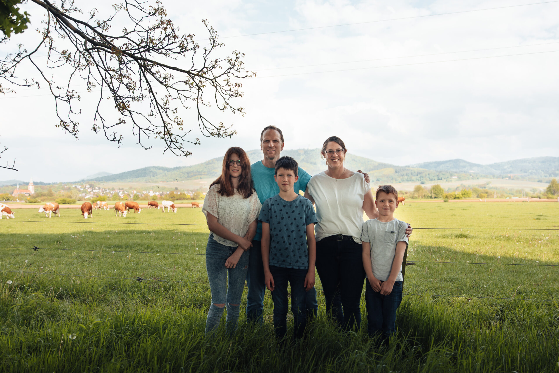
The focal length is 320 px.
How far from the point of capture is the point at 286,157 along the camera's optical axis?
2812mm

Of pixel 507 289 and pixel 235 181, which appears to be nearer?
pixel 235 181

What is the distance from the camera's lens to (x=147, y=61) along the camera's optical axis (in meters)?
4.29

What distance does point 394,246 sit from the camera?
2719 millimetres

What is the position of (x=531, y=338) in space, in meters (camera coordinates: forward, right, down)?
(2.95, 2.31, 1.39)

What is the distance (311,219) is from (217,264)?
0.90 metres

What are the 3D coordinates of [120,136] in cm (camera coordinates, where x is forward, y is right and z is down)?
(425, -210, -66)

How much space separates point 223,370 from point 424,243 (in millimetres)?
10748

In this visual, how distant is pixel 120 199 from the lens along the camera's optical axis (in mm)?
32969

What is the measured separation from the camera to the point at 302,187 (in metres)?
3.09

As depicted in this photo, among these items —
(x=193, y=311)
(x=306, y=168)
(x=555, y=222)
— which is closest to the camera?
(x=193, y=311)

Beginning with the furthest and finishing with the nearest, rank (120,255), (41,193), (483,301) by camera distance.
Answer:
(41,193), (120,255), (483,301)

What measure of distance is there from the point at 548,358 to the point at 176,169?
230ft

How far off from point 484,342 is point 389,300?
104cm

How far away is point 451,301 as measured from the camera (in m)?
4.76

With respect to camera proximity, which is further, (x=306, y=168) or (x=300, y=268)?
(x=306, y=168)

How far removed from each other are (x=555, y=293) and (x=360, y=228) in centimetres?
485

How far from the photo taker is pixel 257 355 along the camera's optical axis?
8.04 ft

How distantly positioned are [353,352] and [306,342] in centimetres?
40

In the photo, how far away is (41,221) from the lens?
17.3 m

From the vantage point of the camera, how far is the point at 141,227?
17406 millimetres

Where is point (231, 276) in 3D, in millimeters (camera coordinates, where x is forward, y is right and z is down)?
(2834, -426, 797)

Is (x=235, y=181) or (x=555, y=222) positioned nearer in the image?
(x=235, y=181)
